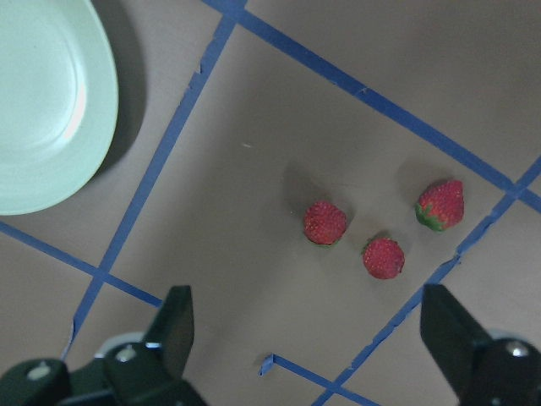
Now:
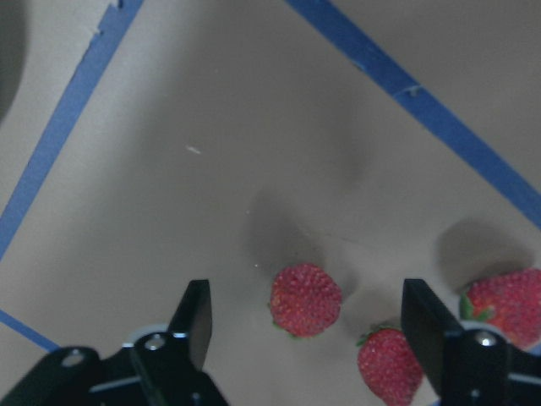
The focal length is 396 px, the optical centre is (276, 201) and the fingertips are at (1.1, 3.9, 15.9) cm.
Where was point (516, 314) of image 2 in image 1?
[444, 202]
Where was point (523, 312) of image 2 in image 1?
[447, 201]
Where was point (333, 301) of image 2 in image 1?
[341, 218]
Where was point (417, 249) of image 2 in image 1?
[385, 182]
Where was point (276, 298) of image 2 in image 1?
[308, 223]
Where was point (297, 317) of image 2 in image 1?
[322, 229]
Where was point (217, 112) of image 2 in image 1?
[259, 121]
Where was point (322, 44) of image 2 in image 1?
[312, 74]
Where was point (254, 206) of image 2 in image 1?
[285, 173]
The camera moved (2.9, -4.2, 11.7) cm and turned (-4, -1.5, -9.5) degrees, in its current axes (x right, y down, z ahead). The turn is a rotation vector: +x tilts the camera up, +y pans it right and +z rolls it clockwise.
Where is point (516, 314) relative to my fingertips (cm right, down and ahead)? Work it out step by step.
Match in image 1: (444, 202)
Lens distortion: small
Corrected for the turn = (444, 202) rotated by (4, 1.5, 9.5) degrees = (456, 203)
Disparity in y = 203 - 314 = -111 px
Pixels from centre = 203 - 201 = 2 px
Depth = (focal length × move down - pixels from centre × move ahead) / disparity = (396 × (-4.2) - 2 × 11.7) / (-111) = (-1663.2 - 23.4) / (-111) = -1686.6 / (-111) = 15.2 cm
Right of the camera = (x - centre x) × depth / focal length = (516 - 276) × 15.2 / 396 = 9.2 cm
Down from the camera = (y - centre y) × depth / focal length = (314 - 201) × 15.2 / 396 = 4.3 cm
Offset = (right, down, depth) - fingertips = (9.2, 4.3, 15.2) - (1.1, 3.9, 15.9) = (8.1, 0.4, -0.7) cm
Would the fingertips close on that exact spot? no
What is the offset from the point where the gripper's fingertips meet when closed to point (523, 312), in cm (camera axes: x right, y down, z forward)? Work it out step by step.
Match in image 1: (447, 201)
Lens distortion: small
Corrected for the turn = (447, 201) rotated by (4, 1.5, 9.5) degrees = (459, 203)
Disparity in y = 203 - 312 = -109 px
Pixels from centre = 203 - 201 = 2 px
Depth = (focal length × move down - pixels from centre × move ahead) / disparity = (396 × (-4.2) - 2 × 11.7) / (-109) = (-1663.2 - 23.4) / (-109) = -1686.6 / (-109) = 15.5 cm
Right of the camera = (x - centre x) × depth / focal length = (523 - 276) × 15.5 / 396 = 9.7 cm
Down from the camera = (y - centre y) × depth / focal length = (312 - 201) × 15.5 / 396 = 4.3 cm
Offset = (right, down, depth) - fingertips = (9.7, 4.3, 15.5) - (1.1, 3.9, 15.9) = (8.6, 0.4, -0.4) cm
Would the fingertips close on that exact spot? no
